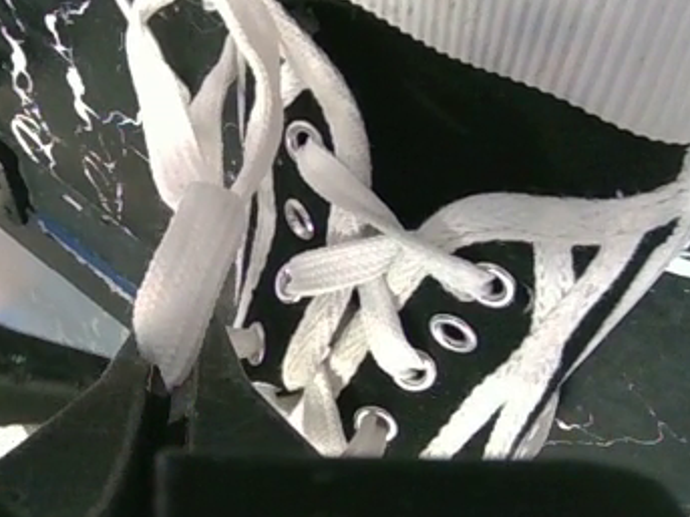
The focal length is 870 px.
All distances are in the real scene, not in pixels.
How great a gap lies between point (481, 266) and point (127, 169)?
0.721ft

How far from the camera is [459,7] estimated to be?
120 mm

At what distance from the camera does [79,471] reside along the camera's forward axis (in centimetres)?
7.7

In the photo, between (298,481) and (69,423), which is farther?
(69,423)

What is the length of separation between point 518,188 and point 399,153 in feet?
0.072

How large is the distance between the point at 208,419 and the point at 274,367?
0.085 metres

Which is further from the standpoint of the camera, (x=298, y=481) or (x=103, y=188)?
(x=103, y=188)

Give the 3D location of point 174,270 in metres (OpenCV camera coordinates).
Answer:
(-0.028, 0.002, 0.139)

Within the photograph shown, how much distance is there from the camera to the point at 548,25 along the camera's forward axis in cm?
11.3

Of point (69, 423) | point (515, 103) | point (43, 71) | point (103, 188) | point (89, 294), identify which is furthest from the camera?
point (89, 294)

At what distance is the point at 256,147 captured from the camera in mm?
155

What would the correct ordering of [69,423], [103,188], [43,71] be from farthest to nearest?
[103,188], [43,71], [69,423]

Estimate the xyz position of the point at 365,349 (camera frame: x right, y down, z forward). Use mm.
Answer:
(3, 17, 171)

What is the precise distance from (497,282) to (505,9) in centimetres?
4.7

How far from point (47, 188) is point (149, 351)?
32.2 centimetres

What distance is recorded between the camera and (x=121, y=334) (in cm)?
51.9

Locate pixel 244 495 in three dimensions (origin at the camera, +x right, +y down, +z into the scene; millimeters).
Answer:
(-4, 9, 33)

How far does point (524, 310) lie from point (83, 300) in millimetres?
414

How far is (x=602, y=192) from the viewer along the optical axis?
0.131m

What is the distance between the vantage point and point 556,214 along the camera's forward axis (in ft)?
0.428

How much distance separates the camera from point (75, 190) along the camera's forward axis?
38.8 centimetres

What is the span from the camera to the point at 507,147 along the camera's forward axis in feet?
0.449

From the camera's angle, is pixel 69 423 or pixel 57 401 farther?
pixel 57 401
